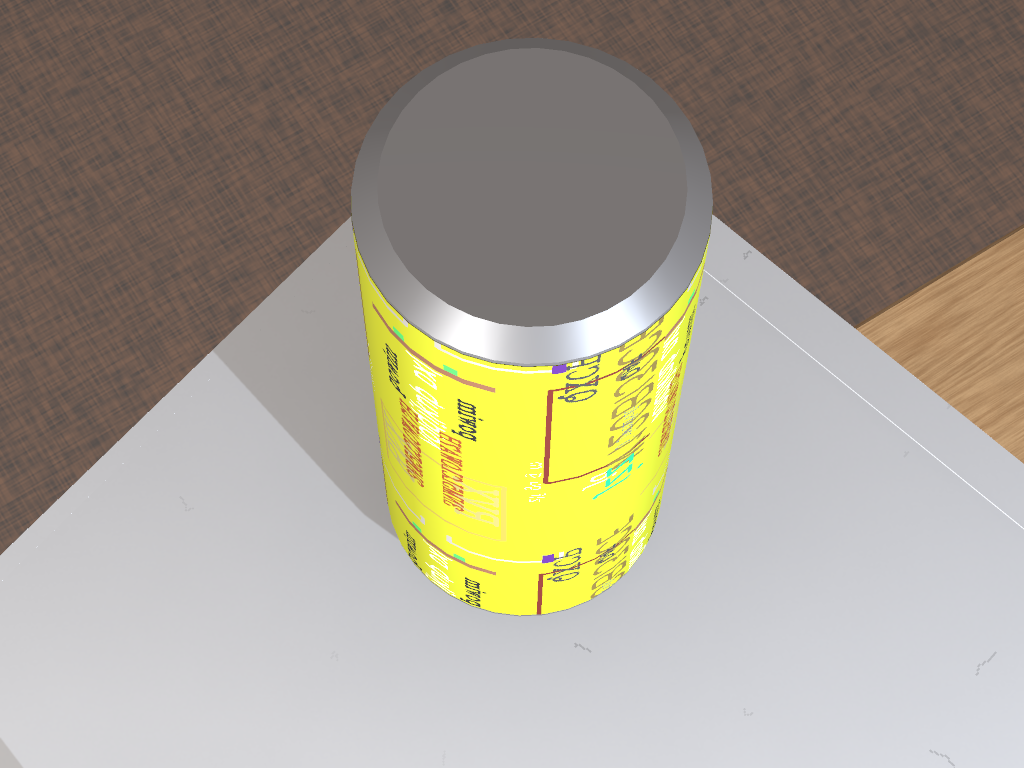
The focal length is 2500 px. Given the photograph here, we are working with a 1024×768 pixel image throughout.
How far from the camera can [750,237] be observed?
5.767 ft

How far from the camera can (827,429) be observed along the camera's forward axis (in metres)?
0.492

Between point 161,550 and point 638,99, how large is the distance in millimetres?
161

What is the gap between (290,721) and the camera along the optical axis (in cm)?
47.0

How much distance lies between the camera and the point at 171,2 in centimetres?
182.6

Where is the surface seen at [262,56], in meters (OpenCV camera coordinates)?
(-0.180, -0.237, 1.810)

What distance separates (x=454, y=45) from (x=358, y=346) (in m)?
1.337

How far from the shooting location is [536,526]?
0.424 m

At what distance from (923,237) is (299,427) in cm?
131.4

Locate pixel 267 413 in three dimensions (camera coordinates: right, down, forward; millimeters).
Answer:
(-48, 6, 493)

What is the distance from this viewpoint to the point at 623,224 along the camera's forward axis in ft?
1.183

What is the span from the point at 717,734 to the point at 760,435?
0.199ft

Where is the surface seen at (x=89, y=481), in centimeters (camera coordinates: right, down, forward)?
(-8.2, 1.9, 48.8)

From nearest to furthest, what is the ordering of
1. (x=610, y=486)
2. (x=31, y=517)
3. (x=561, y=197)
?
(x=561, y=197) → (x=610, y=486) → (x=31, y=517)

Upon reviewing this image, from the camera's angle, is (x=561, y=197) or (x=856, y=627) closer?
(x=561, y=197)

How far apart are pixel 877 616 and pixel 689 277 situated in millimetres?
138

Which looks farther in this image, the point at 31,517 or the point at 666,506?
the point at 31,517

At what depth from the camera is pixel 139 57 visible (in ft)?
5.934

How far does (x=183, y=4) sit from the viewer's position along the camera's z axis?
182.5 cm

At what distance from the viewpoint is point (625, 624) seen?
0.477 metres

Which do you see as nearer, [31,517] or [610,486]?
[610,486]

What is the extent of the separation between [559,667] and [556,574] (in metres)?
0.030

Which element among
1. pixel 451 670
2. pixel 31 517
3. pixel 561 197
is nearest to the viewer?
pixel 561 197
